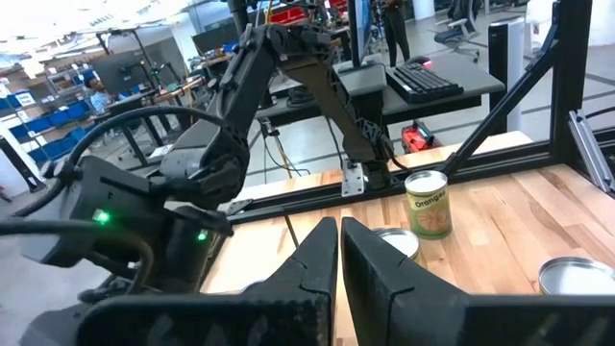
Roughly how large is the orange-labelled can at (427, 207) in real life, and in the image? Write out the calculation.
Real size ≈ 11.4 cm
Edges: (424, 170), (431, 237)
Size in the image = sqrt((431 - 424)^2 + (237 - 170)^2) = 67 px
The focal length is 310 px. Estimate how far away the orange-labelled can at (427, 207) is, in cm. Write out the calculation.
Distance = focal length * real size / size in the image = 310 * 11.4 / 67 = 52.7 cm
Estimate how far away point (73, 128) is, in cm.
468.6
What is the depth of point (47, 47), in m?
4.248
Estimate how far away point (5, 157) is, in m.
4.312
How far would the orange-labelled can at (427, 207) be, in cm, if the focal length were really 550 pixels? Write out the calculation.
Distance = focal length * real size / size in the image = 550 * 11.4 / 67 = 93.6 cm
